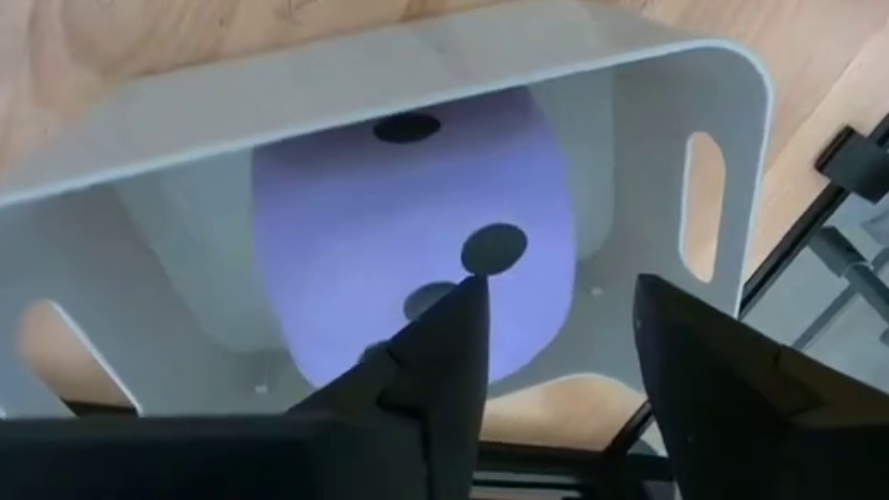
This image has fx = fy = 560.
Looking through the gripper camera, what's the vertical distance between the gripper's aim line and the soft purple die? (Unit: inches) Reply in plain English. -> Go 0.4 inches up.
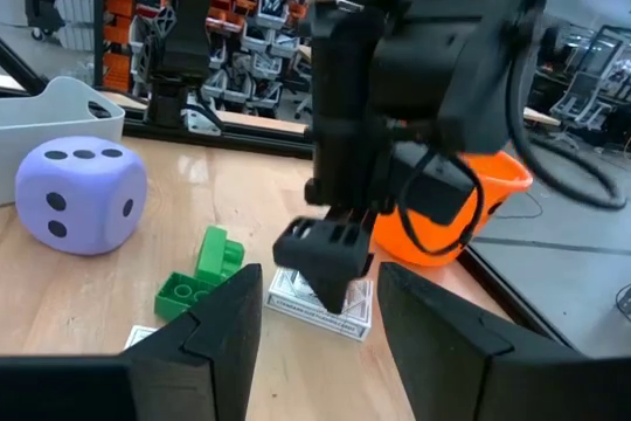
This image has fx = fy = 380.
Looking through the gripper camera, what's the vertical distance between the gripper's aim line and the black-and-white printed card box seen at (292, 298)? (Unit: inches) Reply in plain English. -> Go 4.9 inches down.
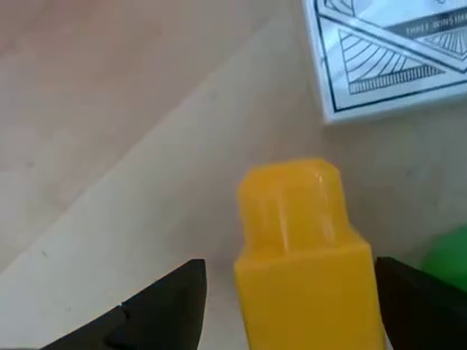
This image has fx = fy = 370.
Looking through the gripper camera, what's the vertical distance between the gripper's aim line and the small yellow plastic block? (Unit: inches) Reply in plain English. -> Go 0.7 inches up.
